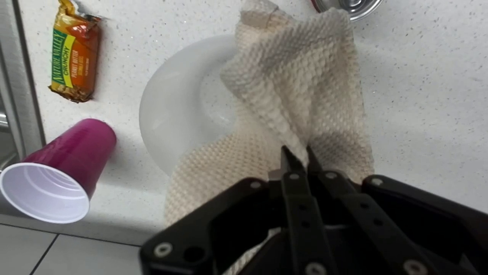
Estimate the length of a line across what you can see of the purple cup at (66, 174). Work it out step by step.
True size ≈ 8.8 cm
Opposite edges: (47, 144), (88, 210)
Size in the image = √((88 − 47)² + (210 − 144)²) = 78 px
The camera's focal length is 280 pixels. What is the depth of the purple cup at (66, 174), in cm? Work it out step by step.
Depth = focal length × true size ÷ size in the image = 280 × 8.8 ÷ 78 = 31.6 cm
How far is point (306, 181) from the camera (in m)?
0.117
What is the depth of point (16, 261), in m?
0.485
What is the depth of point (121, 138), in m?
0.405
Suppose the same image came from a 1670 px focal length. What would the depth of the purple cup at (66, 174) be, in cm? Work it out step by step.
Depth = focal length × true size ÷ size in the image = 1670 × 8.8 ÷ 78 = 188.4 cm
